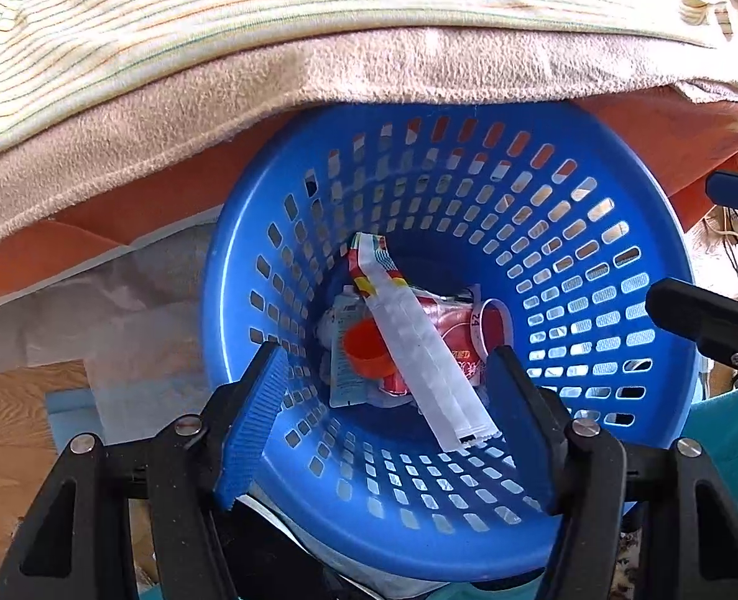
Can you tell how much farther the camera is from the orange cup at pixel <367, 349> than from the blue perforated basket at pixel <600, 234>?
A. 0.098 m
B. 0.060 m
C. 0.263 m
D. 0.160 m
B.
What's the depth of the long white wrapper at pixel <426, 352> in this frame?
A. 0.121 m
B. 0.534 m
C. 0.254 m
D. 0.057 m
C.
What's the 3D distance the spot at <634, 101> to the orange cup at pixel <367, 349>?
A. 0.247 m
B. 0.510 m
A.
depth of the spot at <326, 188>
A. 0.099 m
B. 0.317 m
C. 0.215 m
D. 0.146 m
C.
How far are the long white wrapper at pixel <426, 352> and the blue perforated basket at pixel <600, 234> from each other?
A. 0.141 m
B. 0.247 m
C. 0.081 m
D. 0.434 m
A.
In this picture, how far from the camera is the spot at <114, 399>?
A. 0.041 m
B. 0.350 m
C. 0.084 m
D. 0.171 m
B.
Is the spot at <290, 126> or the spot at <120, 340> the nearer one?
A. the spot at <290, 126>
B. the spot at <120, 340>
A.
